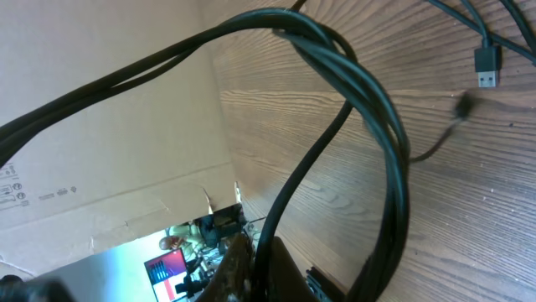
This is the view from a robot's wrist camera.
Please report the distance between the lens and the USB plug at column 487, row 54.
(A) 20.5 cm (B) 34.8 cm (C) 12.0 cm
(A) 20.5 cm
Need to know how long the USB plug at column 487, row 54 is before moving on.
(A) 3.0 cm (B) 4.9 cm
(A) 3.0 cm
